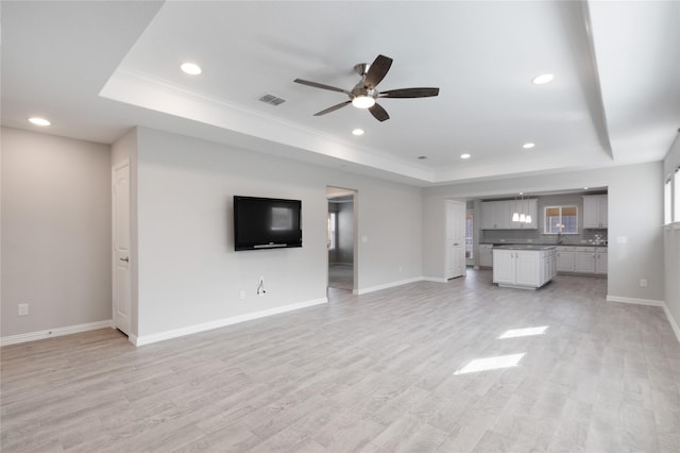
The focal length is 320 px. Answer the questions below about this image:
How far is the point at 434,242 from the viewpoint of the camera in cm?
848

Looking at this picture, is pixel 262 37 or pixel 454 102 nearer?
pixel 262 37

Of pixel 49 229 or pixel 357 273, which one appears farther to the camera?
pixel 357 273

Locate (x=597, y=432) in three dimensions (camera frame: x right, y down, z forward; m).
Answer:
(1.66, 1.33, 2.09)

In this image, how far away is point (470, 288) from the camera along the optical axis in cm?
724

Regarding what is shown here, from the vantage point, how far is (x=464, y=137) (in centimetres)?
502

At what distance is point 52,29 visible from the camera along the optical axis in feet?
6.49

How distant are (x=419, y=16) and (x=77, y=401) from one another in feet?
12.5

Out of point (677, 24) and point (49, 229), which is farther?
point (49, 229)

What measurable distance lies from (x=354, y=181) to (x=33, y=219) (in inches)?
192

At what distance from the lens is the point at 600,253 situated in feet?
28.9

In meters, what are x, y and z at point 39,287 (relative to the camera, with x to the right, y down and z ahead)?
(-3.66, 0.74, 3.95)

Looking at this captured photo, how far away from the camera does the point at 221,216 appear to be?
4438mm

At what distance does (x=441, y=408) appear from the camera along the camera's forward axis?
2375mm

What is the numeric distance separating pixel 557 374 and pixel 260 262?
3799 millimetres

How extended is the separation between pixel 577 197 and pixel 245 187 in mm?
9730

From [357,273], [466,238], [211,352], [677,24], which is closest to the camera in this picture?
[677,24]

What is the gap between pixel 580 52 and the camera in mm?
2598

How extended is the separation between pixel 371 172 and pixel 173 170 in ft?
12.2

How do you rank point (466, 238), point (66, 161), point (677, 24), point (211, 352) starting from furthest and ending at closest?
point (466, 238) > point (66, 161) > point (211, 352) > point (677, 24)

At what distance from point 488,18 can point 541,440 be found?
279 centimetres

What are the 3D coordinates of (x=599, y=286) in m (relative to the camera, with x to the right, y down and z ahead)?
(5.98, 1.38, 7.45)

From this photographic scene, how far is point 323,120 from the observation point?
14.2ft
